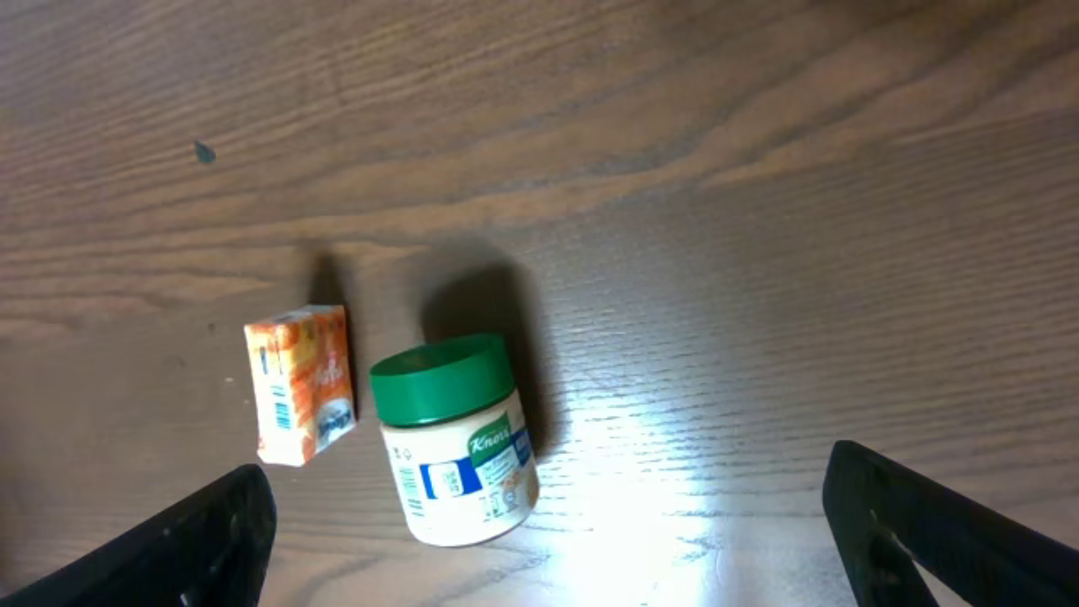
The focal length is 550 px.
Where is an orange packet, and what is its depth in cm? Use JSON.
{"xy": [297, 343], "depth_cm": 27.5}
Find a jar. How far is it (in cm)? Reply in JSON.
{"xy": [447, 403], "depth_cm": 23.1}
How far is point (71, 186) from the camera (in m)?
0.348
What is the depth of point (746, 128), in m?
0.234
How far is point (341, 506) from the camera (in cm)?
33.8
